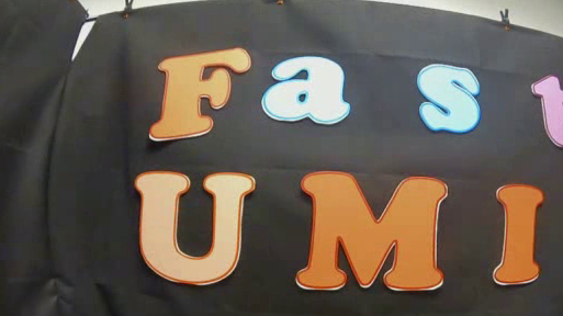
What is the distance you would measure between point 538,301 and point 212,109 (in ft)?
3.48

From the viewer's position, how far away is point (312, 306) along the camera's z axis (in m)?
0.73

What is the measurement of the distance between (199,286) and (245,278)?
4.65 inches

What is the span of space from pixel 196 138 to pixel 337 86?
0.40 m

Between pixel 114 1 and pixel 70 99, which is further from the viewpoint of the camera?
pixel 114 1

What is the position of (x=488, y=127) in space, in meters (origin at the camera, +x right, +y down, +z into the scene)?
(0.561, -0.111, 0.839)

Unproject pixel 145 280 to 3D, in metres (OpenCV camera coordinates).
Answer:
(-0.351, 0.335, 0.786)

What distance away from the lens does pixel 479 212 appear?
2.511 ft

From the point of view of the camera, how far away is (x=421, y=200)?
30.67 inches

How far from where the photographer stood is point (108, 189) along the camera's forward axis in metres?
0.87

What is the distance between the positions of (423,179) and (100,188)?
0.85m

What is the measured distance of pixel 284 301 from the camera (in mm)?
741

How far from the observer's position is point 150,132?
0.91 m

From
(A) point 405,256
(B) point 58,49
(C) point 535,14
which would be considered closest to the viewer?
(A) point 405,256

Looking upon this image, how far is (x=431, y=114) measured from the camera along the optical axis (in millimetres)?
860

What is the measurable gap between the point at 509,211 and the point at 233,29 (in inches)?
38.59

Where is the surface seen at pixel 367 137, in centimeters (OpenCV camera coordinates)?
(21.0, -6.0, 85.0)

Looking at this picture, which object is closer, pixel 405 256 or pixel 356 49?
pixel 405 256

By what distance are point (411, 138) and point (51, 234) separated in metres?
0.98

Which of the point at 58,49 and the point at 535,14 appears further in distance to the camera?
the point at 535,14

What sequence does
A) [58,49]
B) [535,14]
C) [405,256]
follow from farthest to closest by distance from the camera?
[535,14] > [58,49] > [405,256]

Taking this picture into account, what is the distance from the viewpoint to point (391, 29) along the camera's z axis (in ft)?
3.17

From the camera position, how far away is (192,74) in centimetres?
95.9
